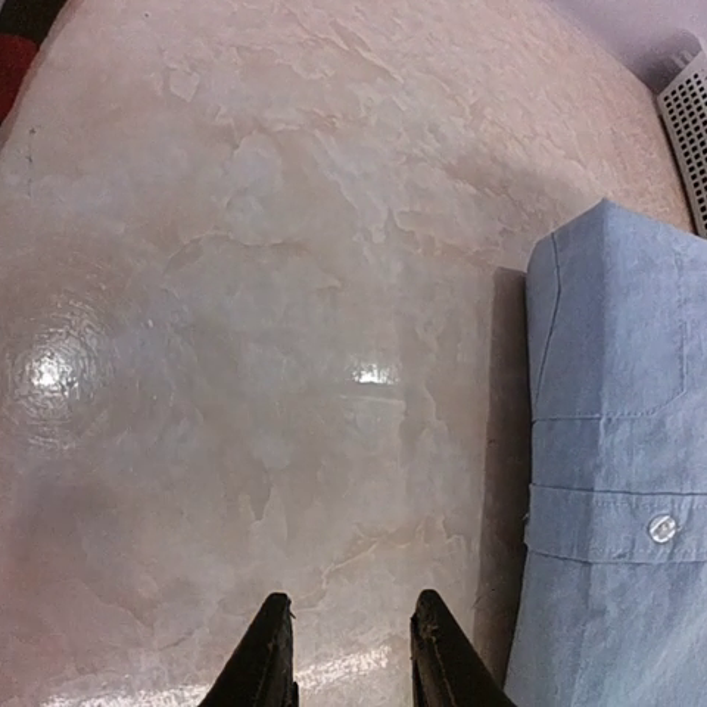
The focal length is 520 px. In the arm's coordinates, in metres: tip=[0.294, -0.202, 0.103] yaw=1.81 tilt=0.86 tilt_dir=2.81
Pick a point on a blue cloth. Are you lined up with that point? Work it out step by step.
Blue cloth: at (670, 588)
Going straight down, the gripper lands at: (210, 551)
Offset right in the image ≈ 0.148 m
Offset up in the image ≈ -0.027 m
Image right, in the arm's axes = (cos(yaw), sin(yaw)) = (cos(1.81), sin(1.81)) = (-0.237, 0.972)
Image up, in the arm's axes = (-sin(yaw), cos(yaw)) = (-0.972, -0.237)
Move = offset right × image right + offset up × image up = 0.148 × (-0.237, 0.972) + (-0.027) × (-0.972, -0.237) = (-0.009, 0.150) m
Goal = tip + move = (0.294, -0.202) + (-0.009, 0.150) = (0.285, -0.052) m
Length of the move = √((-0.009)² + 0.150²) = 0.150 m
Lined up (within 0.02 m)? 0.150 ≥ 0.02, so no
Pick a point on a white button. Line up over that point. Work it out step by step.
White button: at (663, 526)
Going straight down, the gripper lands at: (210, 551)
Offset right in the image ≈ 0.145 m
Offset up in the image ≈ -0.001 m
Image right, in the arm's axes = (cos(yaw), sin(yaw)) = (cos(1.81), sin(1.81)) = (-0.237, 0.972)
Image up, in the arm's axes = (-sin(yaw), cos(yaw)) = (-0.972, -0.237)
Move = offset right × image right + offset up × image up = 0.145 × (-0.237, 0.972) + (-0.001) × (-0.972, -0.237) = (-0.033, 0.141) m
Goal = tip + move = (0.294, -0.202) + (-0.033, 0.141) = (0.261, -0.061) m
Length of the move = √((-0.033)² + 0.141²) = 0.145 m
Lined up before moving (within 0.02 m)? 0.145 ≥ 0.02, so no
